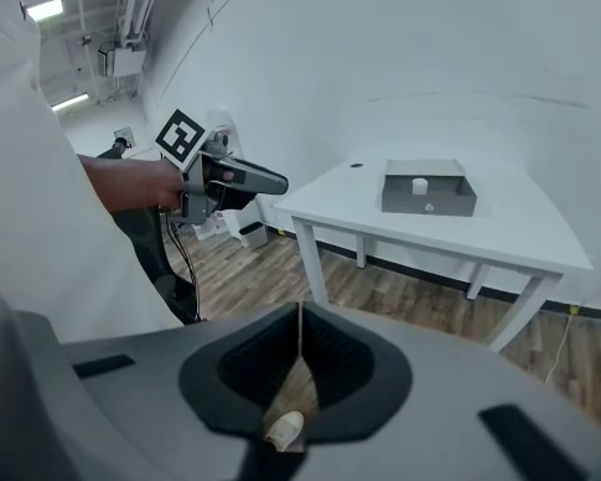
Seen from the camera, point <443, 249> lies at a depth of 14.0 in.
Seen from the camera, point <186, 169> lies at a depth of 7.8 in.
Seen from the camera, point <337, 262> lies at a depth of 56.6 in.
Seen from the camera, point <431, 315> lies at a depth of 36.2 in.
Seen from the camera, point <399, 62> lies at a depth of 20.8 in.
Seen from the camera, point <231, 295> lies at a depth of 54.1 in.
